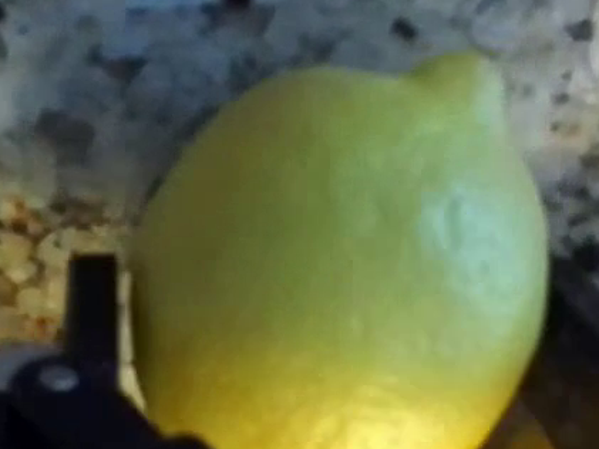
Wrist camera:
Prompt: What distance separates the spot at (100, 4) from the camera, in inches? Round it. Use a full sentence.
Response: The spot at (100, 4) has a depth from the camera of 7 inches.

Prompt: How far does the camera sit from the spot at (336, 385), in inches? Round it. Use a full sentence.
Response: Looking through the camera, the spot at (336, 385) is about 5 inches away.

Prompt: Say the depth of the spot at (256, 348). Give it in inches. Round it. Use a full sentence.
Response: The spot at (256, 348) appears at a camera distance of 5 inches.

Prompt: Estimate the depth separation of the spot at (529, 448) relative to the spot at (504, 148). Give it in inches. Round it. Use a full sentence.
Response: The depth of the spot at (529, 448) exceeds that of the spot at (504, 148) by 1 inch.

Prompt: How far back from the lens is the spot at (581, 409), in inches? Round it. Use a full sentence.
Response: Relative to the camera, the spot at (581, 409) sits at a depth of 6 inches.

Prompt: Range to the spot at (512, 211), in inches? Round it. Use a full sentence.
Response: In this image, the depth of the spot at (512, 211) is roughly 6 inches.

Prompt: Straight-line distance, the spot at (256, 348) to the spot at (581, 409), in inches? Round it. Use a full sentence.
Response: From the spot at (256, 348) to the spot at (581, 409) it is 2 inches.

